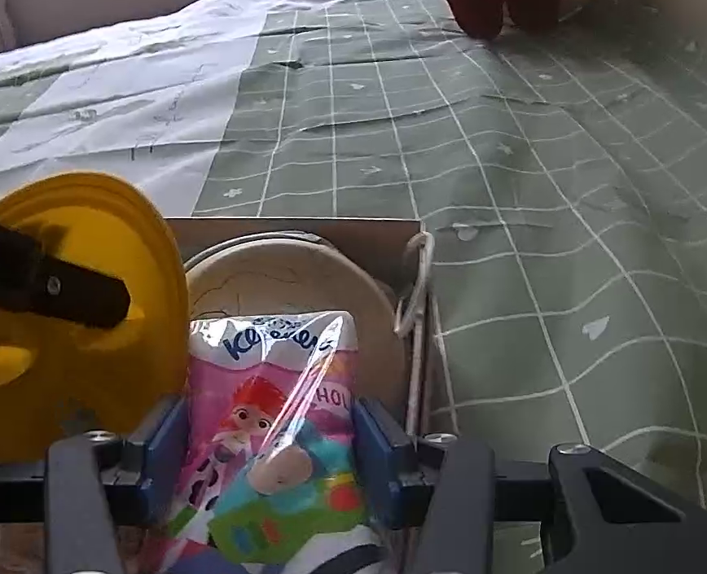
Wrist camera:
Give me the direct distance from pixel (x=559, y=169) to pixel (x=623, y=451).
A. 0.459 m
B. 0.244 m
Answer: B
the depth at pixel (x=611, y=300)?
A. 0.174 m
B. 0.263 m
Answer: B
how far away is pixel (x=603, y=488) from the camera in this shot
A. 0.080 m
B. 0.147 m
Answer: A
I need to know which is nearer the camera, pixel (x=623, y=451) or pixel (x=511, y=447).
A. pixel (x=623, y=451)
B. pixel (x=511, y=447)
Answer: A
